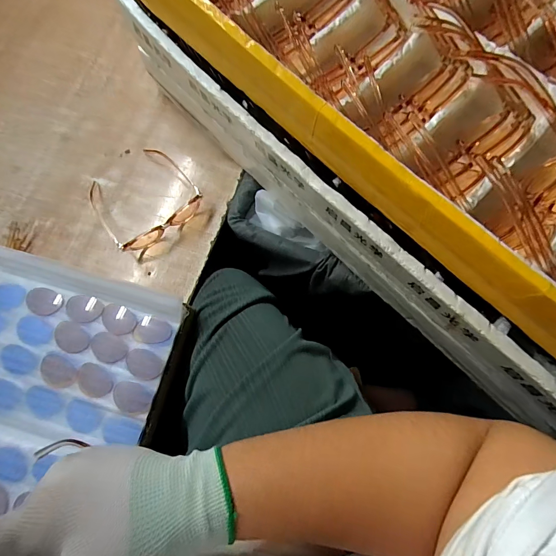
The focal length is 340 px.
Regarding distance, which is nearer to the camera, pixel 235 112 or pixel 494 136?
pixel 494 136

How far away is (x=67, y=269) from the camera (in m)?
0.51

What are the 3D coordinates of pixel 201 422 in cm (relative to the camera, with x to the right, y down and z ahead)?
(-9.8, 18.5, 43.4)

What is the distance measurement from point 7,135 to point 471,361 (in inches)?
31.79

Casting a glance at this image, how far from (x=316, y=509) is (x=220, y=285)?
35.2cm

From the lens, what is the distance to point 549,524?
0.15m

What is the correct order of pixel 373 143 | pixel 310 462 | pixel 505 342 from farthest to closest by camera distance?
pixel 505 342, pixel 373 143, pixel 310 462

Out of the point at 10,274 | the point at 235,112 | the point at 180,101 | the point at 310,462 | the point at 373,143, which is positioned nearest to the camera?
the point at 310,462

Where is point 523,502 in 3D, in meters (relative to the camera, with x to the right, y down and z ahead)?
(0.116, 0.105, 0.159)

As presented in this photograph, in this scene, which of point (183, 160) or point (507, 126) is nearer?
point (507, 126)

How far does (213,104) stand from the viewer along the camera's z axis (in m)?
0.44

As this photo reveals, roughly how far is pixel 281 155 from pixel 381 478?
325 millimetres

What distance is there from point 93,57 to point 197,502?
78.1 cm

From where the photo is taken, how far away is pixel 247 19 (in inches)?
13.42

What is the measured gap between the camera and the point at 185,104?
55.2 centimetres

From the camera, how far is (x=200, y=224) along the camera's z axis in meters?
0.54

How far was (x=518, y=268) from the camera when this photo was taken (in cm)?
26.2

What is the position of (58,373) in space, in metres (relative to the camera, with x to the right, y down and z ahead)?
(-0.282, 0.123, 0.434)

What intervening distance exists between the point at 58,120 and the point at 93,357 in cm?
45.7

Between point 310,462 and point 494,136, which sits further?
point 494,136

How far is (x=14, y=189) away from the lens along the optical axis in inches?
22.82

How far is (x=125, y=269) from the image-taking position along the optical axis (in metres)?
0.52

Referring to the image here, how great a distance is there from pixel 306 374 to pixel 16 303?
0.41 meters
